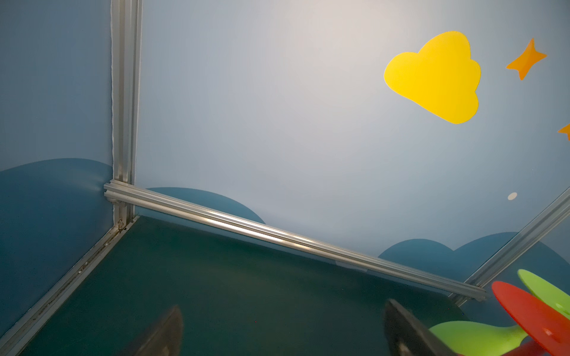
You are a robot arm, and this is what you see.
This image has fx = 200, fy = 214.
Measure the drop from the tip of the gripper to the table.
12.8 inches
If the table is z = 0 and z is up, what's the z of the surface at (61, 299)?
0.0 inches
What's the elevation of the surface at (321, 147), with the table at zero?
12.1 inches
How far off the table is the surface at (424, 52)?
21.4 inches
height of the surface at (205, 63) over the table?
14.6 inches
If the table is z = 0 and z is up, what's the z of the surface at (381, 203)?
9.1 inches
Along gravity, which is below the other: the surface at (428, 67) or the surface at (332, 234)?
the surface at (332, 234)
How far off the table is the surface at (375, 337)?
0.0 inches
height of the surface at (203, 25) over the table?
16.6 inches
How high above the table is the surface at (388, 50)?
20.4 inches
